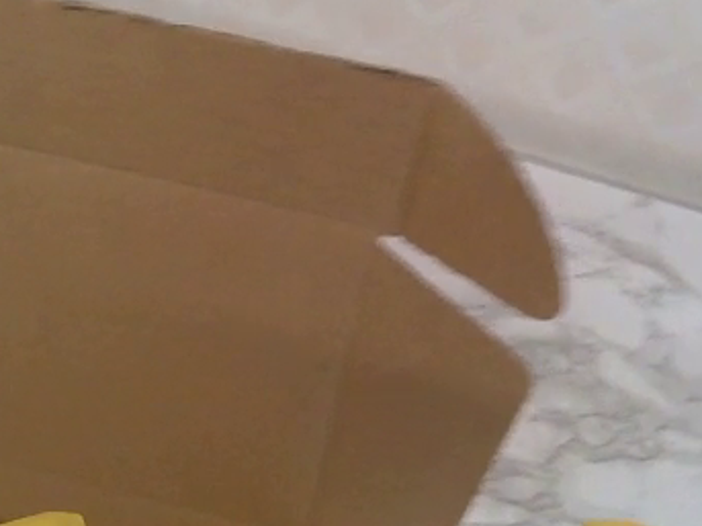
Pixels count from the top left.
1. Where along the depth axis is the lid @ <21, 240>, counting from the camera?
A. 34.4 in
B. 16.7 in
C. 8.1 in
C.
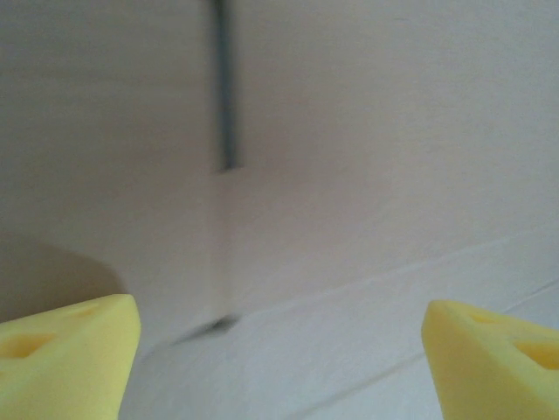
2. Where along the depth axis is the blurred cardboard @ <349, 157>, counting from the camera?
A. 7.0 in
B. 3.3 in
A.
